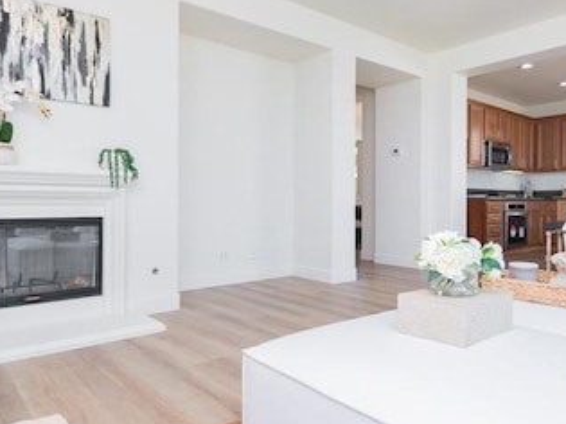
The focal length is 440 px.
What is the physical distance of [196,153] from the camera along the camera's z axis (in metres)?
4.45

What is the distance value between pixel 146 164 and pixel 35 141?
722 millimetres

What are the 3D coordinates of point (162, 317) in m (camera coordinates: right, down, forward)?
(-0.85, 0.76, 3.37)

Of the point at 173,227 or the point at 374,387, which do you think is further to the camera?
the point at 173,227

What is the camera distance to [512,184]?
25.8 feet

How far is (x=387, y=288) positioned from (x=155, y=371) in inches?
99.5

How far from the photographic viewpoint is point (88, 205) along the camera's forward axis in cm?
322

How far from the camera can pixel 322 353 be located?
140 centimetres

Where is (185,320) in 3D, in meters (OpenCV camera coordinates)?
(-0.66, 0.77, 3.26)

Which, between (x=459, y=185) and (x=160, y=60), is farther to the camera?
(x=459, y=185)

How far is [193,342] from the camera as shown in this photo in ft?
9.13

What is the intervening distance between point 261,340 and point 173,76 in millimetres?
2142

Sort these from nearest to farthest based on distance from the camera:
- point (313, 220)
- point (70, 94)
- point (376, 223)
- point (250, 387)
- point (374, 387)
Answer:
point (374, 387) < point (250, 387) < point (70, 94) < point (313, 220) < point (376, 223)

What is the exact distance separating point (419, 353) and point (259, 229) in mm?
3610

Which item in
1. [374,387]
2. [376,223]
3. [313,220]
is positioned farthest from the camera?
[376,223]

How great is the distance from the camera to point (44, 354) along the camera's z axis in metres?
2.64

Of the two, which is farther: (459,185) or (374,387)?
(459,185)

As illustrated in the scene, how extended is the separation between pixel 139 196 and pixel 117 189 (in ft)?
0.69

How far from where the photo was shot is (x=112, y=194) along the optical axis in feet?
10.7

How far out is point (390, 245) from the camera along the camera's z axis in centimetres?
575

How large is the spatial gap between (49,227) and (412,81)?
436 cm

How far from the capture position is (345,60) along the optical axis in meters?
4.64

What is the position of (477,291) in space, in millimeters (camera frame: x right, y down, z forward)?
(685, 279, 1493)
